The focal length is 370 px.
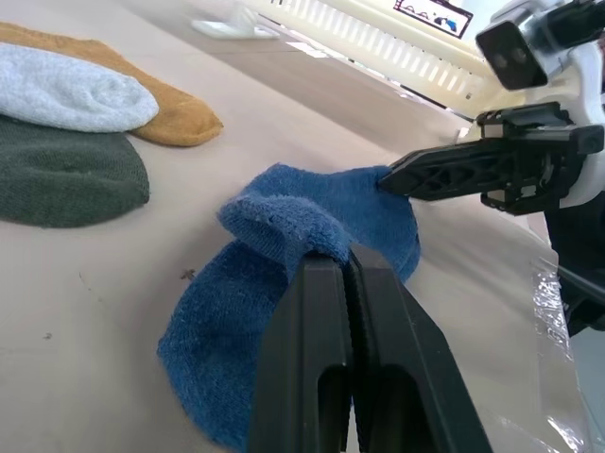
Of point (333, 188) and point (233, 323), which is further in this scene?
point (333, 188)

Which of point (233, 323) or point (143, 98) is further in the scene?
point (143, 98)

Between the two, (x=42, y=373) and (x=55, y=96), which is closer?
(x=42, y=373)

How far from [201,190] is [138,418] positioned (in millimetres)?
116

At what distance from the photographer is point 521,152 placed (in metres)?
0.187

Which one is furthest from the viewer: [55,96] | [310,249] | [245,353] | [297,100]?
[297,100]

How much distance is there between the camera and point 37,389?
0.096 metres

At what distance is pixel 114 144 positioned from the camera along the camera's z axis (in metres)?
0.186

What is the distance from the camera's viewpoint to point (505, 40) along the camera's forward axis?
0.186 meters

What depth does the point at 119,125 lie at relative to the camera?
19.7 cm

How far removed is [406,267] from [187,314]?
11.4 centimetres

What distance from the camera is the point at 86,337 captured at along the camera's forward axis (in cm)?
11.1

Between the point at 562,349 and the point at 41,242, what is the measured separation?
0.790 feet

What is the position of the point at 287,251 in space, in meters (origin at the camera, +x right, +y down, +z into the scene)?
(-0.004, 0.006, 0.097)

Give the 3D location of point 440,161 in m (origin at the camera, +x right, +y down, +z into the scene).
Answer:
(0.072, -0.035, 0.196)

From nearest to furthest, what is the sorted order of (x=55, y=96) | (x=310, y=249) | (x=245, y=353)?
(x=310, y=249)
(x=245, y=353)
(x=55, y=96)

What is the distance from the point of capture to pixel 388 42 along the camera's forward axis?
0.324 m

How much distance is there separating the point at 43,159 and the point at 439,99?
0.307 metres

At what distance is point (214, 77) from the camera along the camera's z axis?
32.9 centimetres

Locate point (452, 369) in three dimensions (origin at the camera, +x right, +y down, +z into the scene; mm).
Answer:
(24, 23, 60)

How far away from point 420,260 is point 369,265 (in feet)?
0.474

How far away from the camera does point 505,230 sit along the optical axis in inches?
11.35

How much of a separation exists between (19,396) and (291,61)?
45.8 cm
